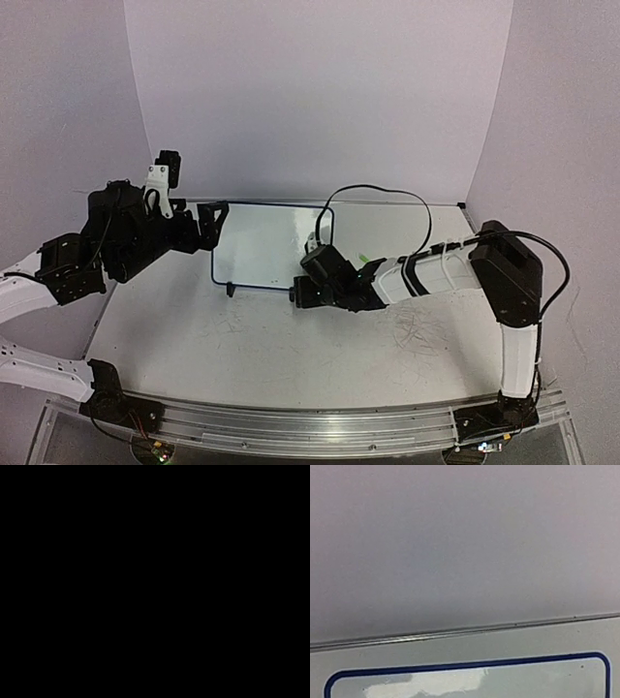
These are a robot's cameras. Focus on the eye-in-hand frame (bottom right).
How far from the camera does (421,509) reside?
1.988 feet

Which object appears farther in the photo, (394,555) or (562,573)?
(562,573)

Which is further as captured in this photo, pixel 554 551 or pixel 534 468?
pixel 554 551

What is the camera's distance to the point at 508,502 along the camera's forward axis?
2.104 feet

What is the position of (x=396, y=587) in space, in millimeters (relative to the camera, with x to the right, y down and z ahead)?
(-123, 10, 664)

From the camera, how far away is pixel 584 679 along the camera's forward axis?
377 mm

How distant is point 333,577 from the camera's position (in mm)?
620

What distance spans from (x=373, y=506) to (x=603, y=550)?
47.3cm

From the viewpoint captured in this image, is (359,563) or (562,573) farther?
(562,573)

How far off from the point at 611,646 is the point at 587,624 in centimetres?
7.7

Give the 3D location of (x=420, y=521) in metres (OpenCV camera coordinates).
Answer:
(-0.074, -0.100, 0.615)

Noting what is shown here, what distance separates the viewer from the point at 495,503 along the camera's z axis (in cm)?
63.6

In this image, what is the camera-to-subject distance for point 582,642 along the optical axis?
2.378ft

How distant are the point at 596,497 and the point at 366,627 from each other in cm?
50.1

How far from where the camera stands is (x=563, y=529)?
27.56 inches

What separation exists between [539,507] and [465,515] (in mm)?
137

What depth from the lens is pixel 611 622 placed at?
0.801 meters

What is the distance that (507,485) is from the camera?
0.623 metres

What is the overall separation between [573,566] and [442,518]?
0.298 m

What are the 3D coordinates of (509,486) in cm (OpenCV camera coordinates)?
(7.4, -16.3, 62.6)

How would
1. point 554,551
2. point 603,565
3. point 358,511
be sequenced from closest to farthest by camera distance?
point 358,511 → point 554,551 → point 603,565

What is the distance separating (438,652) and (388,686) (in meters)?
0.340

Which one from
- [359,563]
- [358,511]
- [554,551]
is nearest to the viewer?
[358,511]
